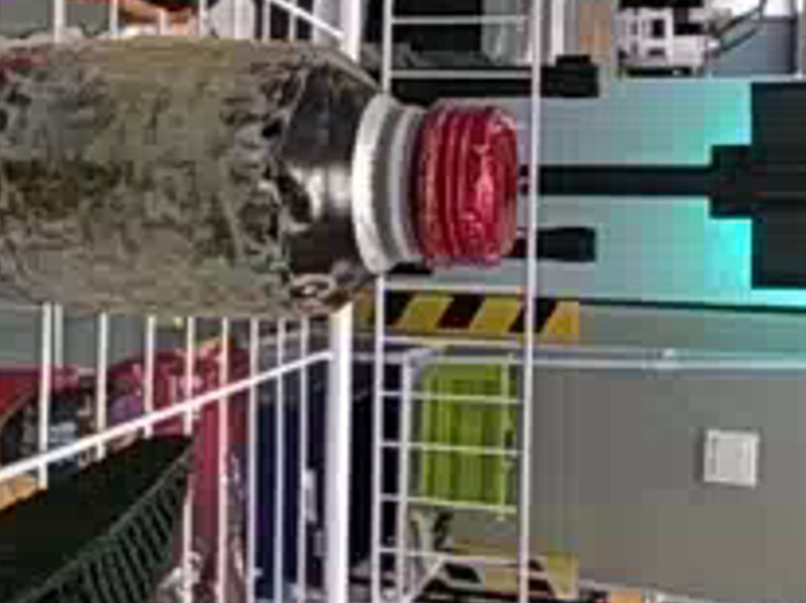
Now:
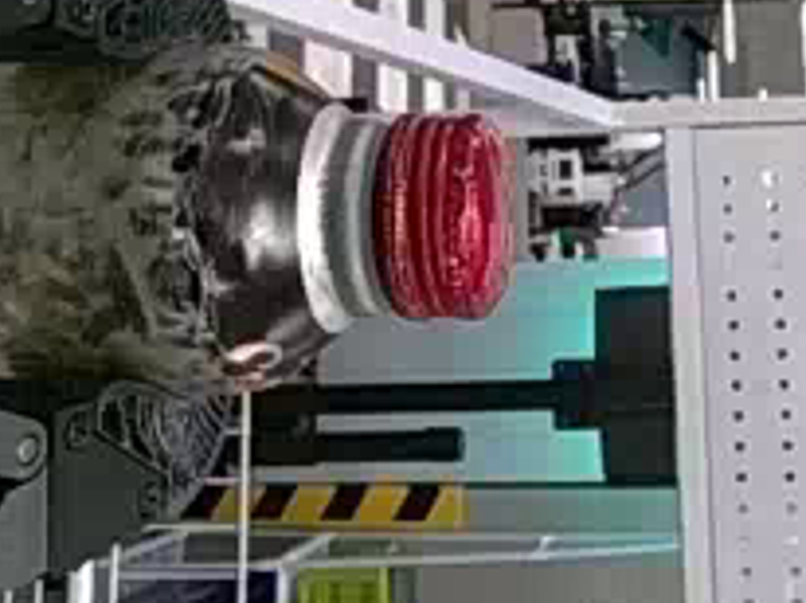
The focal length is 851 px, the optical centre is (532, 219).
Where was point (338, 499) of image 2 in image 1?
[454, 308]
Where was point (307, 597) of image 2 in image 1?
[429, 391]
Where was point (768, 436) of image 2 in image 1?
out of view
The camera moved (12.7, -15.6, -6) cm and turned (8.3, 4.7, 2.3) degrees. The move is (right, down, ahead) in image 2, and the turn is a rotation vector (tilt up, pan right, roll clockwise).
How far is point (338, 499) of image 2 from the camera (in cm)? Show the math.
Same point in image 1: (454, 308)
Lens distortion: small
Corrected for the turn = (454, 308) rotated by (-8.3, -4.7, -2.3) degrees = (386, 442)
Disparity in y = 442 - 499 = -57 px
Pixels from centre = 442 - 219 = 223 px
Depth = (focal length * move down - pixels from centre * move ahead) / disparity = (851 * (-15.6) - 223 * (-6)) / (-57) = (-13275.6 - (-1338)) / (-57) = -11937.6 / (-57) = 209.4 cm
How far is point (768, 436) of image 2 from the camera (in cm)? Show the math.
Same point in image 1: out of view, so can't triangulate
Estimated depth ~ 44.7 cm
